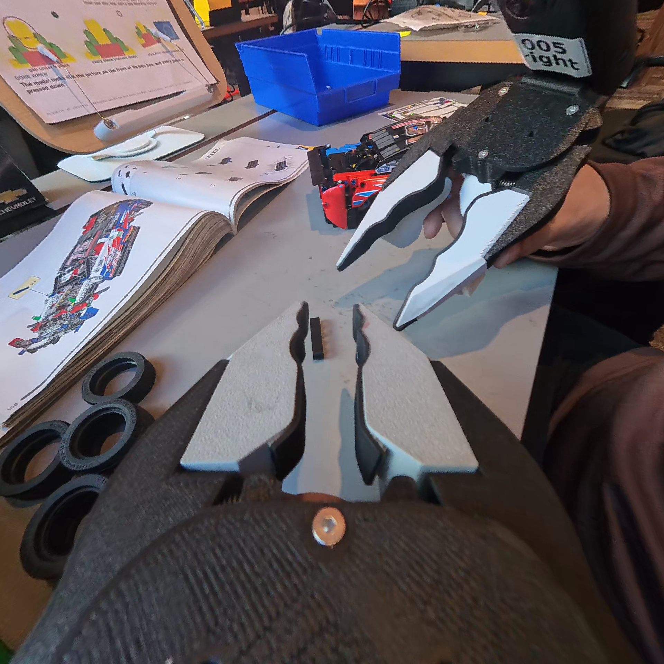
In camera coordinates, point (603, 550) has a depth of 150 millimetres.
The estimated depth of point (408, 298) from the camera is 176 millimetres.
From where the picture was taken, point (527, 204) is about 153 millimetres away.
